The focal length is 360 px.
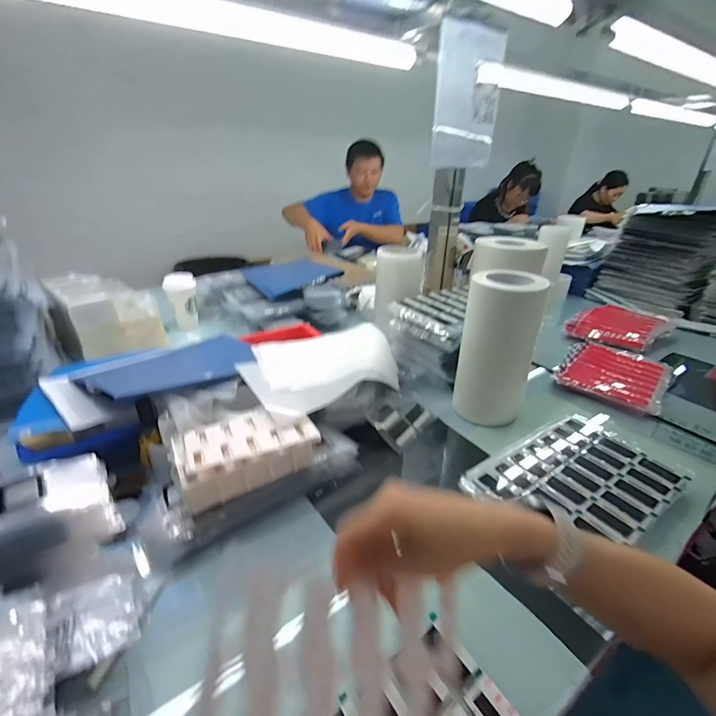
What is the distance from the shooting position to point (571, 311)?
56.75 inches

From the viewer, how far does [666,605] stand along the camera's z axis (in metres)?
0.261

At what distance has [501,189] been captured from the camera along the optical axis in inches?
92.83

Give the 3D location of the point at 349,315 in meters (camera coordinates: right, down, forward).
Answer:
(-0.028, -0.139, 1.182)

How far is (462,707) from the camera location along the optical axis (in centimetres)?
34.5

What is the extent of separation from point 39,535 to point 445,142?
3.603 feet

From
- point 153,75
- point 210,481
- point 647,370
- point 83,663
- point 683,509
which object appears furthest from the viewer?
point 153,75

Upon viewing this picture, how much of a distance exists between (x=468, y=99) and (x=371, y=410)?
0.826 metres

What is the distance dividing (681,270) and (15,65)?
317.5cm

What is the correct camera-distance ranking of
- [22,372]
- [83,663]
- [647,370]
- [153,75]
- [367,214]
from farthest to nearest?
[153,75], [367,214], [647,370], [22,372], [83,663]

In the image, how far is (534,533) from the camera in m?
0.263

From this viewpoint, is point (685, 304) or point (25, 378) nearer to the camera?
point (25, 378)

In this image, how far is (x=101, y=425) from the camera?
1.866ft

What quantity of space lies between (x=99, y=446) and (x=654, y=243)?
177.6cm

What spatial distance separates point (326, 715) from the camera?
0.747ft

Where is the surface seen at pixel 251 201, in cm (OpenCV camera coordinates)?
(-77.4, -113.3, 263.7)

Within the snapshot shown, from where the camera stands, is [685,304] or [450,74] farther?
[685,304]

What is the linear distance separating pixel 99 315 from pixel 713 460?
1.293 metres

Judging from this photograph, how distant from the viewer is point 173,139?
2347 millimetres

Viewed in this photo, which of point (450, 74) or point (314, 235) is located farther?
point (314, 235)

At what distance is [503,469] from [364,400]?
253 mm

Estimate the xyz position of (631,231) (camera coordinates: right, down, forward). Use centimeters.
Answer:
(104.2, -48.0, 138.7)

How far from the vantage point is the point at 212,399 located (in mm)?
604
